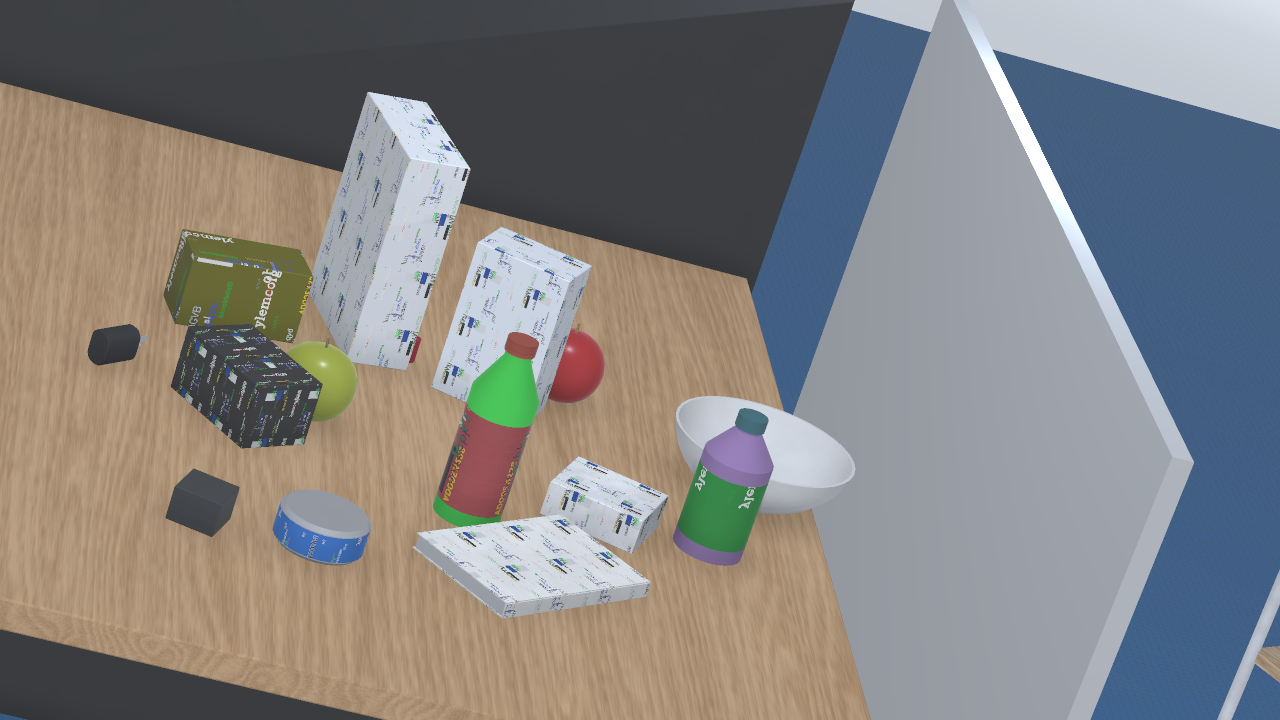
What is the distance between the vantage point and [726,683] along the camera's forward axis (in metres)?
3.673

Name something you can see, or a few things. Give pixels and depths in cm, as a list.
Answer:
- bottle (726, 492): 387.1 cm

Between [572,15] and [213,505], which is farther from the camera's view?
[572,15]

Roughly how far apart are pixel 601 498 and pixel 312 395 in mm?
292

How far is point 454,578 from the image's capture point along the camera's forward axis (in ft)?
12.114

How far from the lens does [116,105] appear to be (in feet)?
14.746

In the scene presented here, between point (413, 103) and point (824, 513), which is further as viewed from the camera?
point (824, 513)

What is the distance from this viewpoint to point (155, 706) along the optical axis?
480.3 cm

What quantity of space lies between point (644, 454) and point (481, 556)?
1.349 ft

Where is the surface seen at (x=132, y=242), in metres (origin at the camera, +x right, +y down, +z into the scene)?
(-0.522, -0.121, 4.176)

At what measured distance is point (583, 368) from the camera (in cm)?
410.4

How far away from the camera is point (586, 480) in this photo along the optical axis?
389.4 centimetres

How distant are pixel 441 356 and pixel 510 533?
13.21 inches

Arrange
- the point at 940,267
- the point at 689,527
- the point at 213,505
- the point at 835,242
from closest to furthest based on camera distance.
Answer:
the point at 213,505 < the point at 689,527 < the point at 940,267 < the point at 835,242

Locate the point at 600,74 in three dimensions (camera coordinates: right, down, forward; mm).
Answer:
(-44, -319, 4528)

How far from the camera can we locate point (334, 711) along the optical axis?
4.826m

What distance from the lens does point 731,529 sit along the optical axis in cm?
388.7

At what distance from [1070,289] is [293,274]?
2.559ft
